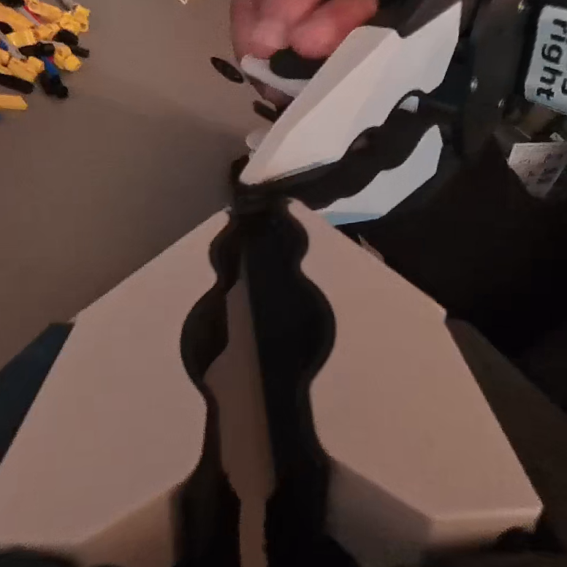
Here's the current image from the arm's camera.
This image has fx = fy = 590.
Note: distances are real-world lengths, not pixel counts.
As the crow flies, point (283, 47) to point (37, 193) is 13.9 centimetres.
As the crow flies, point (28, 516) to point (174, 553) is 1.8 centimetres.
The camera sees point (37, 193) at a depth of 27.2 centimetres.
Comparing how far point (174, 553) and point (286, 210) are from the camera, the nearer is point (174, 553).
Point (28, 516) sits 6.6 centimetres from the camera.
